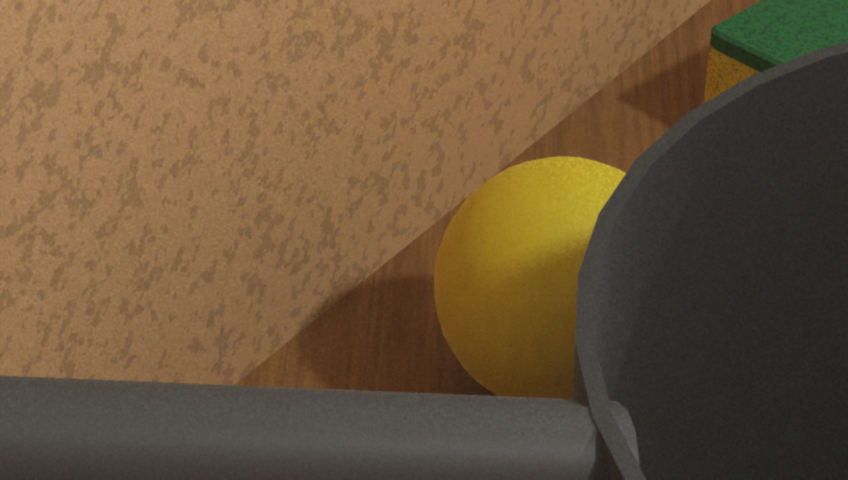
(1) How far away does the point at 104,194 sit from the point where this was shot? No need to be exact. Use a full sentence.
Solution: The distance between the lens and the point at 104,194 is 45 cm.
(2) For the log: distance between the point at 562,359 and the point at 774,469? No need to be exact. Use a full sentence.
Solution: The segment joining the point at 562,359 and the point at 774,469 has a length of 5 cm.
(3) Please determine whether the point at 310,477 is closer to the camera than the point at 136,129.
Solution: yep
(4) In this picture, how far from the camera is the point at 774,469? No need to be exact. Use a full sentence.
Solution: The depth at the point at 774,469 is 48 cm.
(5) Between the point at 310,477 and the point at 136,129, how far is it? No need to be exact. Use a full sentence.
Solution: The distance from the point at 136,129 to the point at 310,477 is 15 cm.
